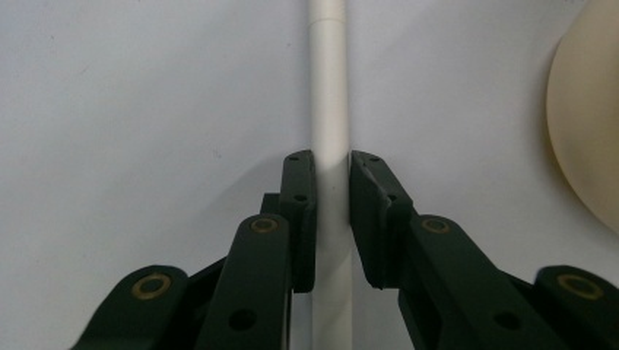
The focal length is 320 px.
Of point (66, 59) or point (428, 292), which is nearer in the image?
point (428, 292)

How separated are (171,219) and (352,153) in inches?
2.60

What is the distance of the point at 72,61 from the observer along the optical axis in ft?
0.37

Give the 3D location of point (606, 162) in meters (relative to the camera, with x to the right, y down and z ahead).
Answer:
(0.082, -0.003, 0.087)

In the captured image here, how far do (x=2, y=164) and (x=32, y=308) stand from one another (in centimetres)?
5.1

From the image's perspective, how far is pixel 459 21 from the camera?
112mm

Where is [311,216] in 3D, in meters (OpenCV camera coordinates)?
(0.001, 0.010, 0.078)

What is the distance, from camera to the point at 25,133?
4.34 inches

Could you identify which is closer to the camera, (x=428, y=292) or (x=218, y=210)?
(x=428, y=292)

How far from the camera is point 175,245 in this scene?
0.11 metres

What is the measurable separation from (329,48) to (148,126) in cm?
6.8

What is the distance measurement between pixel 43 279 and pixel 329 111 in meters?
0.11

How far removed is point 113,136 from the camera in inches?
4.34

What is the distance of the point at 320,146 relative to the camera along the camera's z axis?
0.09m

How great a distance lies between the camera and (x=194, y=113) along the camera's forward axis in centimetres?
11.1

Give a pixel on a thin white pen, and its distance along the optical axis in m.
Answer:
(327, 88), 0.090 m

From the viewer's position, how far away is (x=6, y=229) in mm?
109
